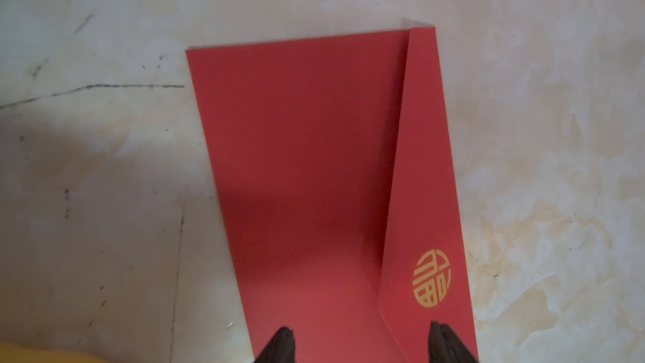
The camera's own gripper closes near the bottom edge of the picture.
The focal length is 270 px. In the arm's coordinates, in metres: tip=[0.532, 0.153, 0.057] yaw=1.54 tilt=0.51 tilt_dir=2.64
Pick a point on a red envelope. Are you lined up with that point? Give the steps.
Red envelope: pixel (324, 122)
Going straight down, the gripper lands at: (345, 296)
Gap right in the picture ≈ -0.010 m
Gap up in the picture ≈ 0.077 m
Picture right, in the arm's axes = (cos(yaw), sin(yaw)) = (cos(1.54), sin(1.54)) = (0.031, 1.000)
Picture up, in the arm's axes = (-sin(yaw), cos(yaw)) = (-1.000, 0.031)
Move = gap right · picture right + gap up · picture up = -0.010 · (0.031, 1.000) + 0.077 · (-1.000, 0.031) = (-0.077, -0.008) m
Target = tip + move = (0.532, 0.153) + (-0.077, -0.008) = (0.455, 0.145) m
Length of the move = √((-0.077)² + (-0.008)²) = 0.077 m
Lined up (within 0.02 m)? 0.077 ≥ 0.02, so no
